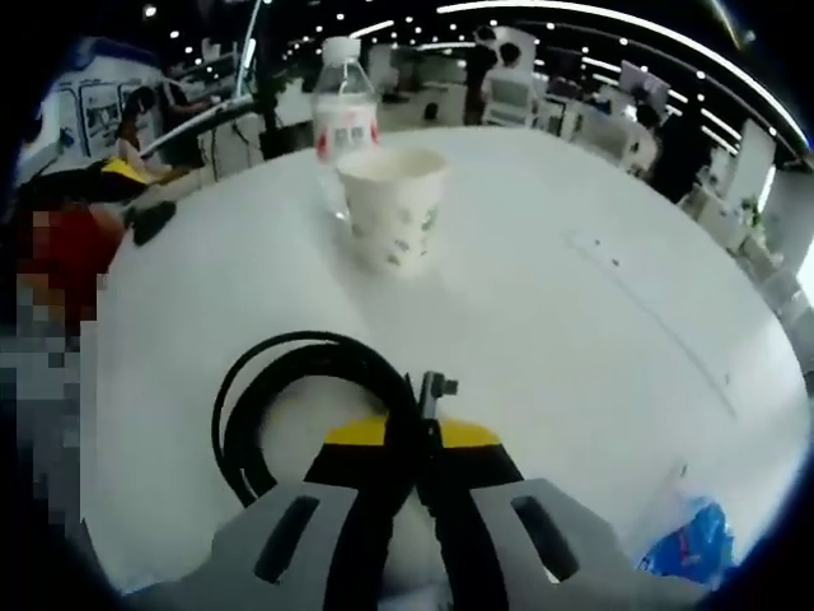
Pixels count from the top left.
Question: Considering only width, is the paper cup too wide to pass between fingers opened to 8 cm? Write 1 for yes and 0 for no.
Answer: 0

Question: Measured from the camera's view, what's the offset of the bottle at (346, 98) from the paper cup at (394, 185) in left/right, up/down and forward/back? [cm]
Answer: 4.4 to the left, 9.9 up, 2.8 forward

